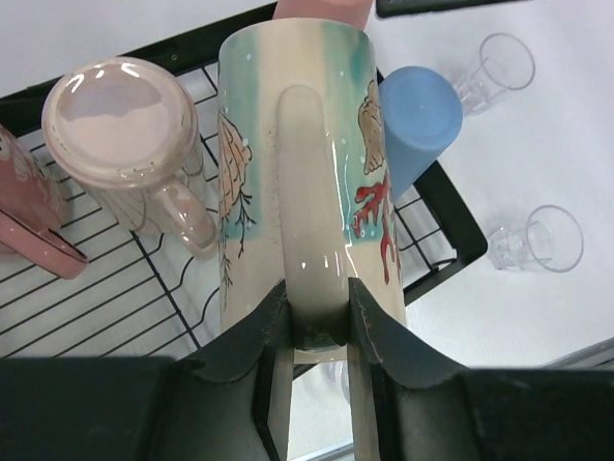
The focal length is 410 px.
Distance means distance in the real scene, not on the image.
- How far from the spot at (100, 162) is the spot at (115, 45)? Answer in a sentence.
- That's roughly 22.8 cm.
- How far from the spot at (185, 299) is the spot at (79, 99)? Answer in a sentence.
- That's roughly 17.0 cm.
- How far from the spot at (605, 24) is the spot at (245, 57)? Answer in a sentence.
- That's roughly 60.9 cm.
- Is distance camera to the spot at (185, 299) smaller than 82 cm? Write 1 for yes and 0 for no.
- 1
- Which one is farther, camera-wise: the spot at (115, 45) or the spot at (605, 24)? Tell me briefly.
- Farther: the spot at (605, 24)
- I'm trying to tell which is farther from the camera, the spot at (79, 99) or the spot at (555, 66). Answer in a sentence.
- That's the spot at (555, 66).
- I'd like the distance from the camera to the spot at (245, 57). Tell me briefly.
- 16.6 cm, roughly.
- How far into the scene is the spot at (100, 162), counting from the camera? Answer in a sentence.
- I'd estimate 22.7 cm.
